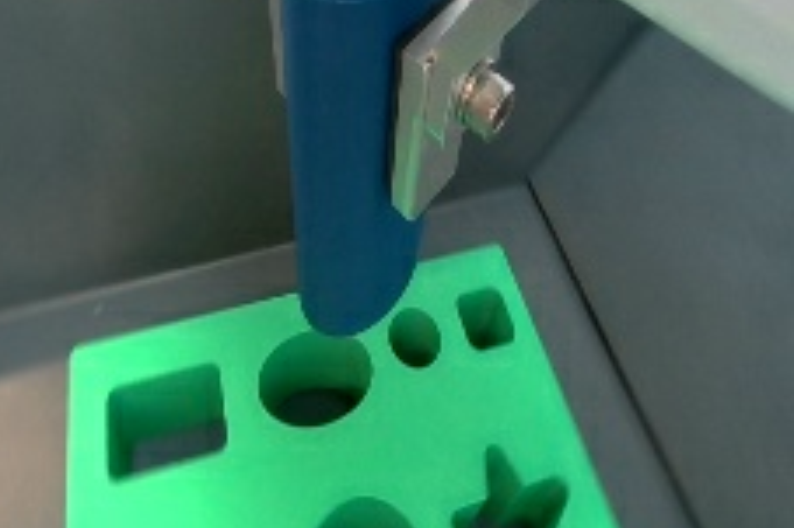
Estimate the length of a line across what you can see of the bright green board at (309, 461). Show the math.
True size ≈ 23.2 cm
Edge pixels: (71, 461), (585, 461)
Size in the image = 585 − 71 = 514 px
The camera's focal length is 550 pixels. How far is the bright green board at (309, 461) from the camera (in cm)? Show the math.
Depth = focal length × true size / size in the image = 550 × 23.2 / 514 = 24.8 cm
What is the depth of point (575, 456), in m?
0.25
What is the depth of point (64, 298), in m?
0.33
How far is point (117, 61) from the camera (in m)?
0.28
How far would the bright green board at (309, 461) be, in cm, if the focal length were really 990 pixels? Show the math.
Depth = focal length × true size / size in the image = 990 × 23.2 / 514 = 44.7 cm
